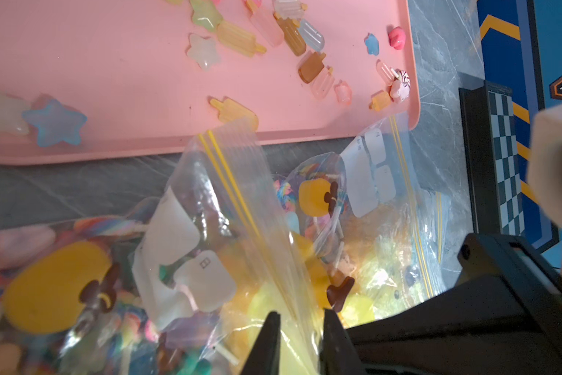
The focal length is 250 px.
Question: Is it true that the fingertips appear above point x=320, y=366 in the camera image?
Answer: Yes

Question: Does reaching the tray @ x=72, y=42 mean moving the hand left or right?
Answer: Left

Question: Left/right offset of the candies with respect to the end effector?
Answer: 8 centimeters left

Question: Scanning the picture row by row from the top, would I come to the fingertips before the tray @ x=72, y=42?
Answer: No

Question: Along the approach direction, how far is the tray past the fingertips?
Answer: About 8 centimeters

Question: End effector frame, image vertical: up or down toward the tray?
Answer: Up

